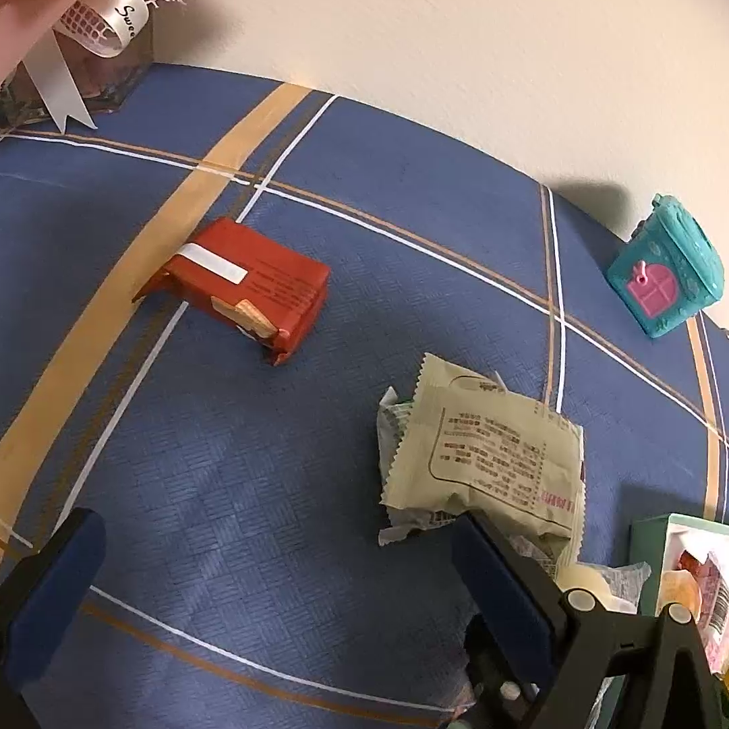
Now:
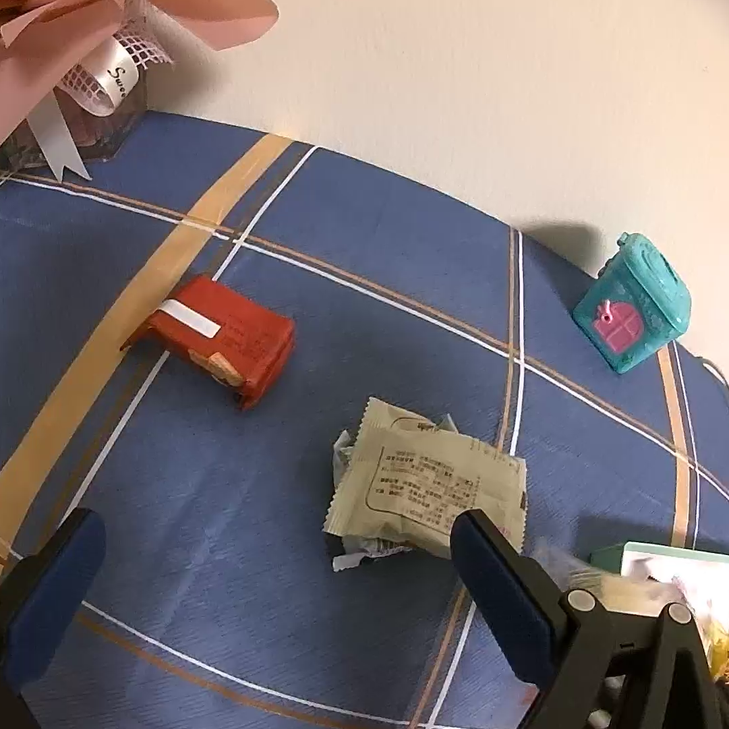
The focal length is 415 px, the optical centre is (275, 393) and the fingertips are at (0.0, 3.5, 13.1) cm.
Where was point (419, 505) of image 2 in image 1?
[487, 474]
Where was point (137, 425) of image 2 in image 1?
[151, 386]
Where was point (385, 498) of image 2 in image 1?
[451, 466]
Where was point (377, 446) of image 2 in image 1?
[437, 407]
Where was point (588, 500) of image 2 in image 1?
[628, 468]
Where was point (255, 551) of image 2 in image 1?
[290, 525]
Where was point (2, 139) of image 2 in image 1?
out of view
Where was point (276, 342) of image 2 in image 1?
[310, 288]
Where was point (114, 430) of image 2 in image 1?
[126, 393]
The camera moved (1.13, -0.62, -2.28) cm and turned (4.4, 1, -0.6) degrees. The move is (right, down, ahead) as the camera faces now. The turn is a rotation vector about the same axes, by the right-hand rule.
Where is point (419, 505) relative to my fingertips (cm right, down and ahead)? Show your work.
In image 1: (487, 474)
Lens distortion: too large to triangulate
Depth by eye ≈ 15.1 cm
Right of the camera ≈ 5.6 cm
Down from the camera ≈ 4.3 cm
From the fingertips = (right, down, depth) - fingertips = (5.6, 4.3, 15.1) - (0.0, 3.5, 13.1) = (5.6, 0.8, 2.0) cm
Between the fingers? no
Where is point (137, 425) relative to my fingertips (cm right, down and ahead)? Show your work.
In image 1: (151, 386)
Lens distortion: small
Without the rotation = (151, 386) rotated by (-4.4, -1, 0.6) degrees = (143, 417)
Disparity in y = 417 - 425 = -8 px, too small to triangulate
Depth by eye ≈ 19.5 cm
Right of the camera ≈ -6.7 cm
Down from the camera ≈ 1.6 cm
From the fingertips = (right, down, depth) - fingertips = (-6.7, 1.6, 19.5) - (0.0, 3.5, 13.1) = (-6.7, -1.9, 6.4) cm
Between the fingers? no
